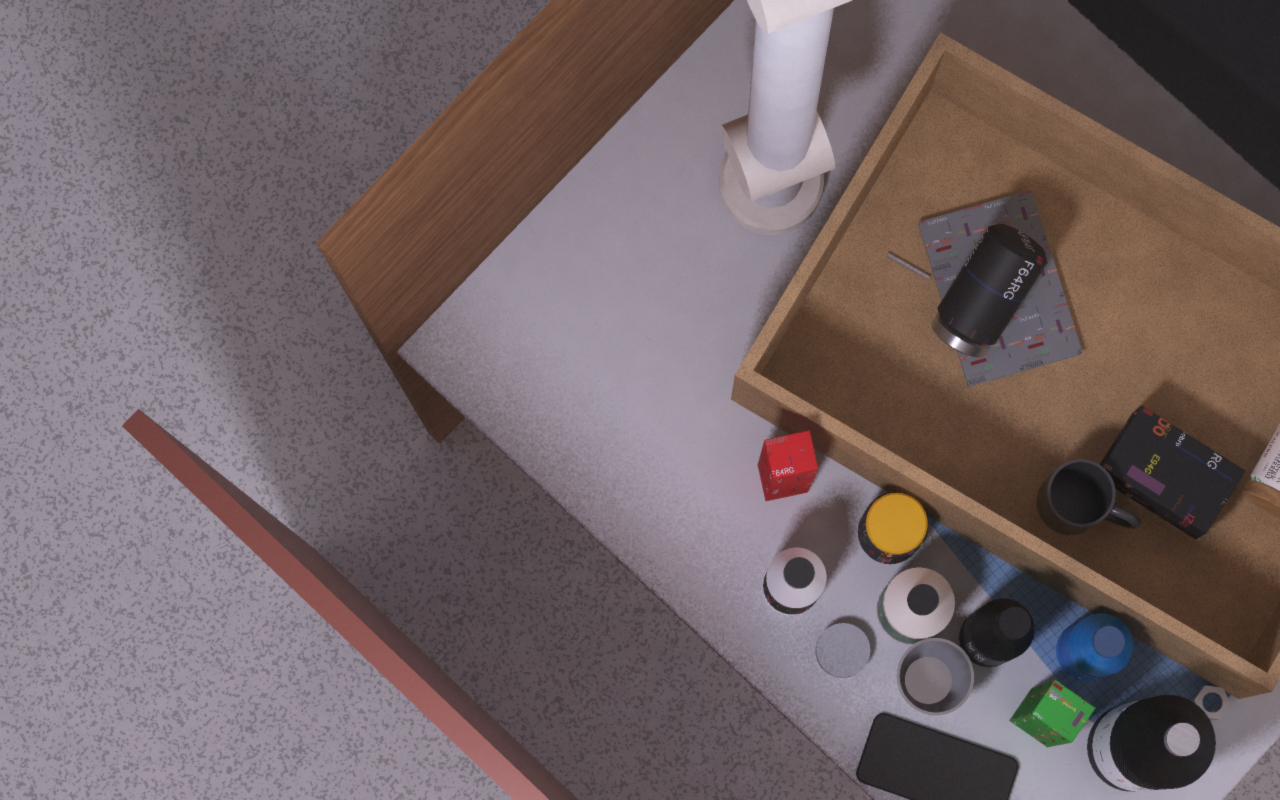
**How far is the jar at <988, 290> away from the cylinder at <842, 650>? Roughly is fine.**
0.4 metres

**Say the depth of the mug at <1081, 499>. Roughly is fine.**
3.1 metres

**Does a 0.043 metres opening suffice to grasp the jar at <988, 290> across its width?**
No

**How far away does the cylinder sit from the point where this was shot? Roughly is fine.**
3.0 metres

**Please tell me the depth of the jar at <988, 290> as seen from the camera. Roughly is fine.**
3.0 metres

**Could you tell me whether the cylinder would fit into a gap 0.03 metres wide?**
No

